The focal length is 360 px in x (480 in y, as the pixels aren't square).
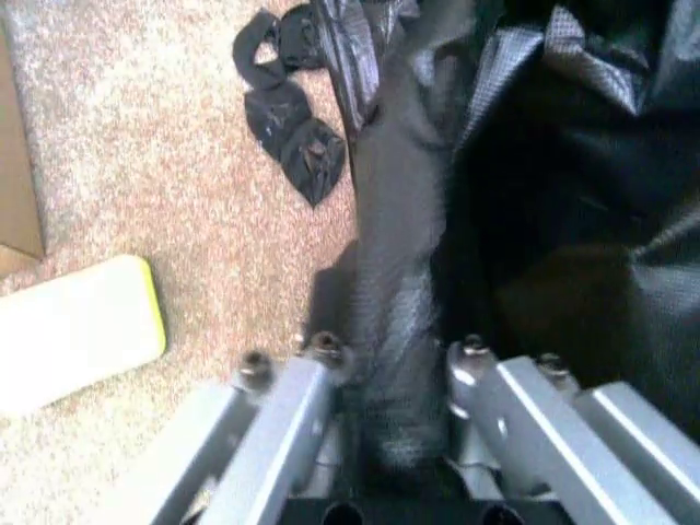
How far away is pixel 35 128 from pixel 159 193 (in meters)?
0.115

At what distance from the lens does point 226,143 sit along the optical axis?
342 mm

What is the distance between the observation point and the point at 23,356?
0.257 meters

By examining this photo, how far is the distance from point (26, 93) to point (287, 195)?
24.2 cm

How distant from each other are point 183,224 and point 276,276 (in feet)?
0.299

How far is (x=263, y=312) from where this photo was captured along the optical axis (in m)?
0.323

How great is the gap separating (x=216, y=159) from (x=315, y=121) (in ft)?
0.334

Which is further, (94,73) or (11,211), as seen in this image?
(94,73)

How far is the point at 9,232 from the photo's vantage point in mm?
263

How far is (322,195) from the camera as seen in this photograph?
1.156ft

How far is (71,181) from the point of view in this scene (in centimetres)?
31.1

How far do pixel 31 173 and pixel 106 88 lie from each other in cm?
8.5

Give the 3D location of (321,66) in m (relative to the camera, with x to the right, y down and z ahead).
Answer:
(-0.030, -0.157, 0.371)

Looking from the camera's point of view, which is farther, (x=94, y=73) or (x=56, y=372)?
(x=94, y=73)

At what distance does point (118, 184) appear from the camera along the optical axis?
31.7 centimetres

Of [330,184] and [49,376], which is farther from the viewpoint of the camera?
[330,184]

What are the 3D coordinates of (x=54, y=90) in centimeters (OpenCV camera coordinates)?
(-27.1, -12.0, 32.0)

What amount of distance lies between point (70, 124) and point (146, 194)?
0.276ft

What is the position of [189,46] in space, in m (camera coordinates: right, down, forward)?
(-0.159, -0.163, 0.349)

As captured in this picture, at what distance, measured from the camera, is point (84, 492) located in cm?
27.2

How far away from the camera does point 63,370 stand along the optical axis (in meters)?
0.262
